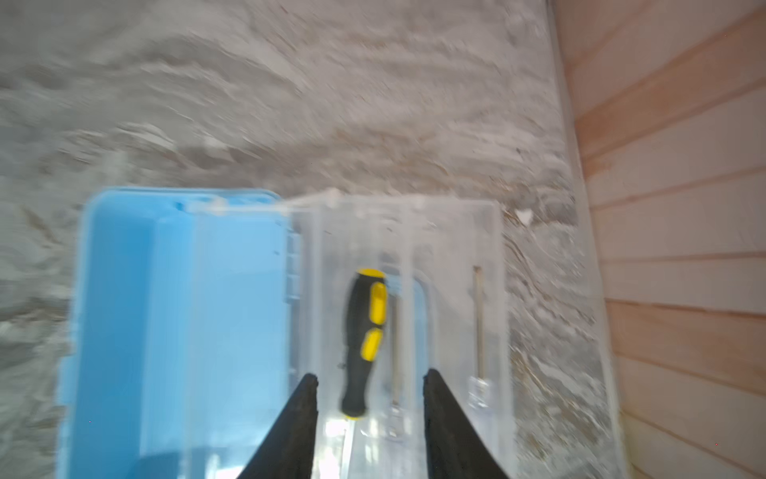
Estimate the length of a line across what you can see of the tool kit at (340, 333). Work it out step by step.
Physical span: about 39.4 cm
Edge pixels: (71, 333), (508, 333)
Span in pixels = 508 - 71 = 437 px
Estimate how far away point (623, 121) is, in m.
0.332
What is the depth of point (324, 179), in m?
0.300
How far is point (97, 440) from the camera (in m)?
0.210
